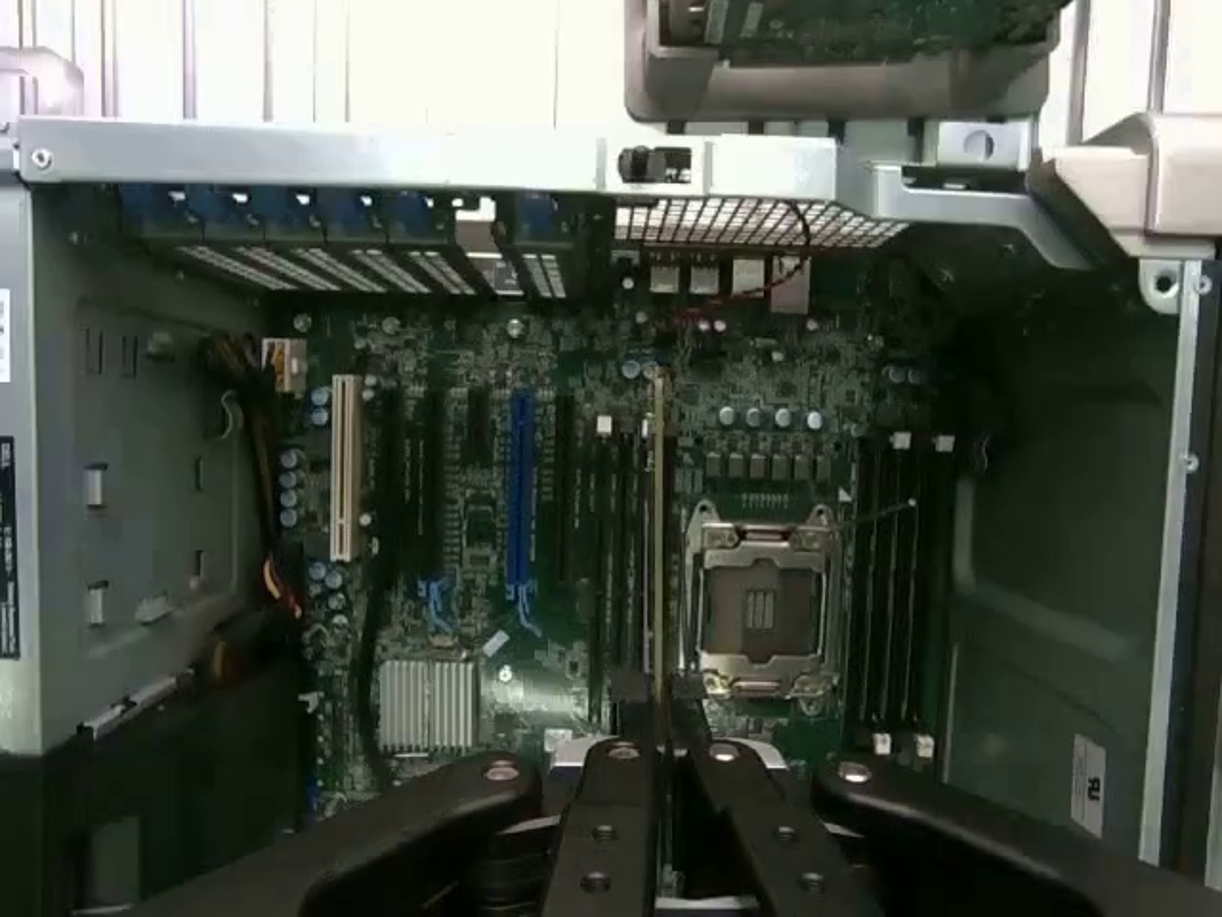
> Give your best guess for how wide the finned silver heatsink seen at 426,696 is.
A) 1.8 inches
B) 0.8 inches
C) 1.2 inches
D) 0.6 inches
A) 1.8 inches
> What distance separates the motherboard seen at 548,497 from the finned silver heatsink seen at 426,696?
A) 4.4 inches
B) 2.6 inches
A) 4.4 inches
